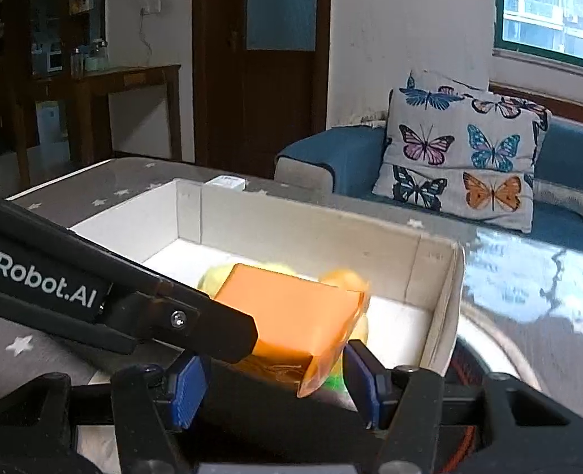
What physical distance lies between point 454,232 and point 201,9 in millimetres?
2184

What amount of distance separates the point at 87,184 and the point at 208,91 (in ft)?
6.25

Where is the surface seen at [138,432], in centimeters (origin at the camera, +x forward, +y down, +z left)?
(6.4, 3.4, 2.7)

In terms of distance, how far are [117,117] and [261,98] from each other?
1.10 metres

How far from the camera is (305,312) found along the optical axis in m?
0.14

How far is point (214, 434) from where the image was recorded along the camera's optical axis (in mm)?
226

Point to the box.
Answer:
(441, 304)

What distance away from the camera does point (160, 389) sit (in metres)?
0.09

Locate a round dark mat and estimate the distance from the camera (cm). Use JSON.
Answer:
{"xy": [470, 366], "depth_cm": 28.4}

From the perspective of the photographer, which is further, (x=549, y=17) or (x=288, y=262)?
(x=549, y=17)

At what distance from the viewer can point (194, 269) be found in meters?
0.38

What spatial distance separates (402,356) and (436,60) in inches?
70.20

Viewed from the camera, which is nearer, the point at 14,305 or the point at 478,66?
the point at 14,305

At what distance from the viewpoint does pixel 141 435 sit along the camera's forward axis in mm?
64

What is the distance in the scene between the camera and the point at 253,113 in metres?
2.44

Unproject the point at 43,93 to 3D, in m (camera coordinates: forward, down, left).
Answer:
(1.980, -0.824, 1.391)

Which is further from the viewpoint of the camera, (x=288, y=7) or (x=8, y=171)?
(x=8, y=171)

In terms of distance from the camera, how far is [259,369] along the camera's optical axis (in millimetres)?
135

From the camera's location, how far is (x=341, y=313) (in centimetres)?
14.5
